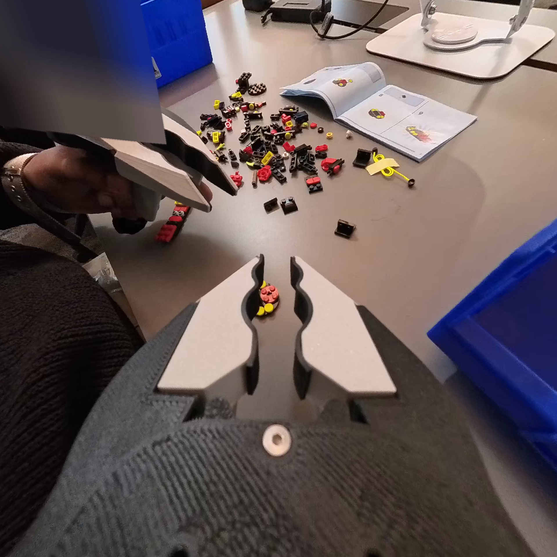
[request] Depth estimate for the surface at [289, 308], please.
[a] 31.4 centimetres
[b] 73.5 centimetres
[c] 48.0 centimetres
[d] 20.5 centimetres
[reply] d
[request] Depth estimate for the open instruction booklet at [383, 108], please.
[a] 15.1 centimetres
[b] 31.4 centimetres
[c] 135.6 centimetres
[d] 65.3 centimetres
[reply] b
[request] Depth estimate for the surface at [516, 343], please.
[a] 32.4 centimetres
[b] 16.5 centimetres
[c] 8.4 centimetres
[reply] b
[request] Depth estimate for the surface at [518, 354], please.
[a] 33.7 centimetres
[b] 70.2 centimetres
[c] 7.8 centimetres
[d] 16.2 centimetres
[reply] d
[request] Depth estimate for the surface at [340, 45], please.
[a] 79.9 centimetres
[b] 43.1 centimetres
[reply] b
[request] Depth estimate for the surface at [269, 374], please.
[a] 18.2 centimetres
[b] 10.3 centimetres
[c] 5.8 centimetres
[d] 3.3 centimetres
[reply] a
